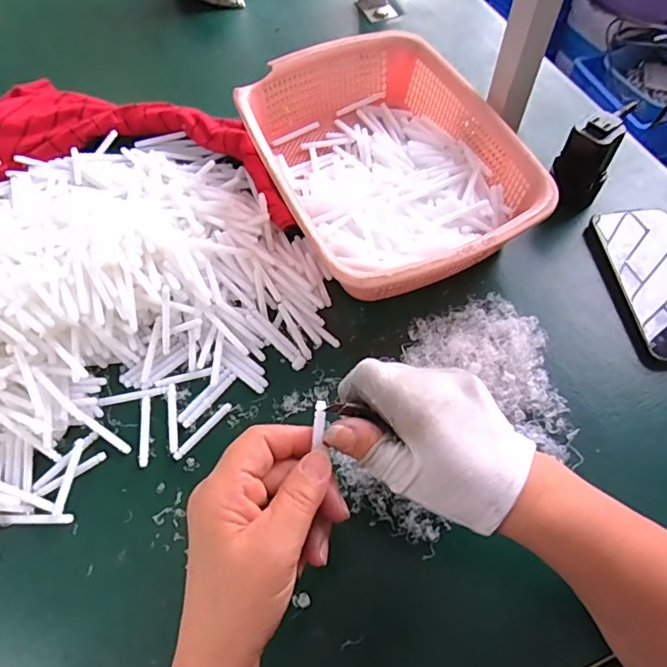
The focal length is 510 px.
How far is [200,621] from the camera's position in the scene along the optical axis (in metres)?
0.246

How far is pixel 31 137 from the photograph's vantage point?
570mm

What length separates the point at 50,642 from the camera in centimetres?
34.0

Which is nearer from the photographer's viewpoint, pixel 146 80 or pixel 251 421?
pixel 251 421

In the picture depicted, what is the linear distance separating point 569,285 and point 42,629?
0.503 metres

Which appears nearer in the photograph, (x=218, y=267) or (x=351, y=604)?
(x=351, y=604)

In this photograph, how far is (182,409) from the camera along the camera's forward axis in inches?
16.58

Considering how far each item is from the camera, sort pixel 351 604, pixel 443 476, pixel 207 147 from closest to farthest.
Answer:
pixel 443 476, pixel 351 604, pixel 207 147

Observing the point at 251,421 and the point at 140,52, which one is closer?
the point at 251,421

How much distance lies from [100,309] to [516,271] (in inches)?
14.81

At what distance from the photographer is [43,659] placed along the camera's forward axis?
1.099 feet

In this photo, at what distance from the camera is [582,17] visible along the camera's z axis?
52.14 inches

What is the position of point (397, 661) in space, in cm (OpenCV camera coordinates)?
(4.7, 24.1, 37.4)

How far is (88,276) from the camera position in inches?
17.00

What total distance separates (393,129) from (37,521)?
495mm

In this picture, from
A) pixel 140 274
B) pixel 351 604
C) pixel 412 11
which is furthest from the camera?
pixel 412 11

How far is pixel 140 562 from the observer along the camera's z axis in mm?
363

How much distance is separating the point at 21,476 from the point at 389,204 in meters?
0.380

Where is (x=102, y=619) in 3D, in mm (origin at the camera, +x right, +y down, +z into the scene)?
(-157, 194, 345)

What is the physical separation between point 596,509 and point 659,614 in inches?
2.37

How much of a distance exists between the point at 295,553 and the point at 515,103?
46.7 cm

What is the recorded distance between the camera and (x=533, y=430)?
398 mm

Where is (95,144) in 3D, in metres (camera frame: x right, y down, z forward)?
(-0.263, -0.209, 0.563)
